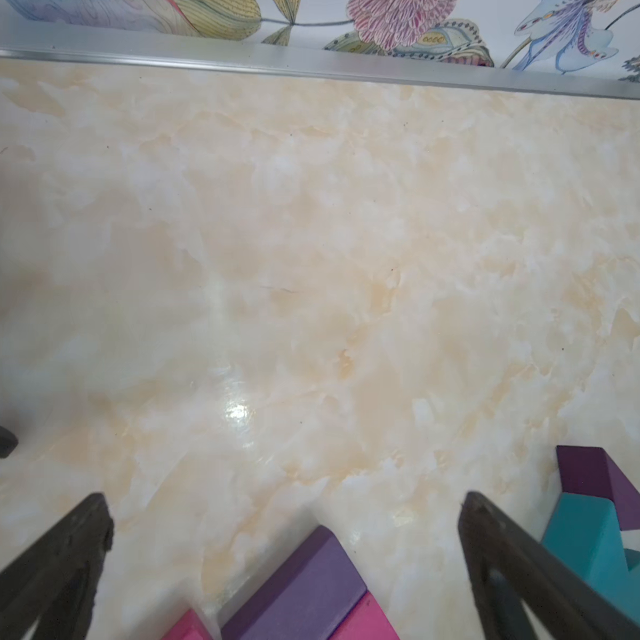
the depth at the dark purple triangular block at (589, 472), in inches? No need to be exact. Number only.

9

How would the gripper need to translate, in its own coordinates, for its tips to touch the teal block at (582, 538), in inches? No need to be exact.

right: 6; down: 4; forward: 2

quick check: the dark purple triangular block at (589, 472) left or right of the tool tip

right

